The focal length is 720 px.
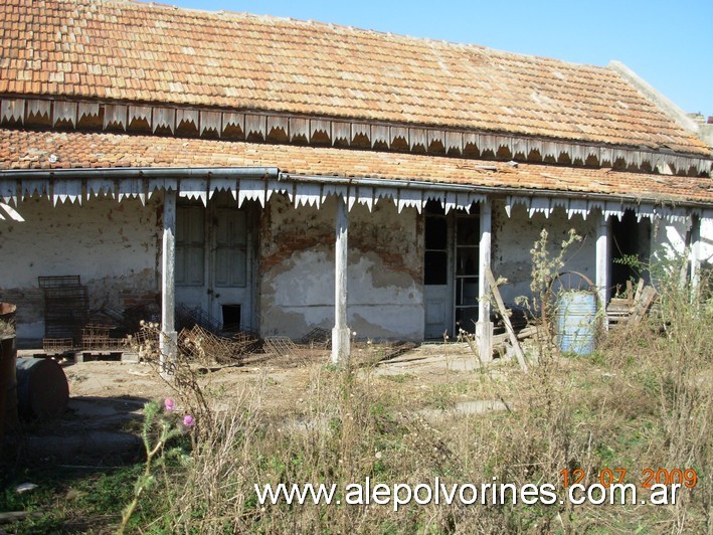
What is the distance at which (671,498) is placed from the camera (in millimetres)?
5116

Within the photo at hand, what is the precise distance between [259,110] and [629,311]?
259 inches

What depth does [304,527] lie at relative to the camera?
4.14 metres

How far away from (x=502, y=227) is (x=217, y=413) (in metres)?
9.34

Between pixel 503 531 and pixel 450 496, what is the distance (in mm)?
365

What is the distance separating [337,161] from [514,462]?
264 inches

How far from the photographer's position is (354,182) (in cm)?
993

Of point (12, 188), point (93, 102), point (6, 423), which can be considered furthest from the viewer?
point (93, 102)

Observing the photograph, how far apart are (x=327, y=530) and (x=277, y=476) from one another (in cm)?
46

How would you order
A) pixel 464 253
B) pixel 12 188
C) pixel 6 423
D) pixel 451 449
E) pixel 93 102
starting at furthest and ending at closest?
pixel 464 253
pixel 93 102
pixel 12 188
pixel 6 423
pixel 451 449

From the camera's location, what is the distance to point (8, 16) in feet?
39.7

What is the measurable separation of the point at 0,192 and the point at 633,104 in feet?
43.2

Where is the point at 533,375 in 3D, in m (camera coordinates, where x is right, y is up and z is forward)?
(1.32, -0.81, 5.34)

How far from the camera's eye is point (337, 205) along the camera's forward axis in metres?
10.3

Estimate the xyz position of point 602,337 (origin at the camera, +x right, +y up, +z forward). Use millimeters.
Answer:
(2947, -836, 8568)

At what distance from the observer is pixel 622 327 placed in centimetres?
803

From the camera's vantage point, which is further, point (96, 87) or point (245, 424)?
point (96, 87)

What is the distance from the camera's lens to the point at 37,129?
1070 cm

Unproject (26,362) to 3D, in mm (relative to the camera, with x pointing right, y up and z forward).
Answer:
(-3185, -917, 6920)

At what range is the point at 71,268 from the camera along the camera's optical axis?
35.0 feet

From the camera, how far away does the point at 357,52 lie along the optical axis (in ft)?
48.0

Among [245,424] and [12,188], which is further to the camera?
[12,188]

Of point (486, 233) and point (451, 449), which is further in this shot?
point (486, 233)
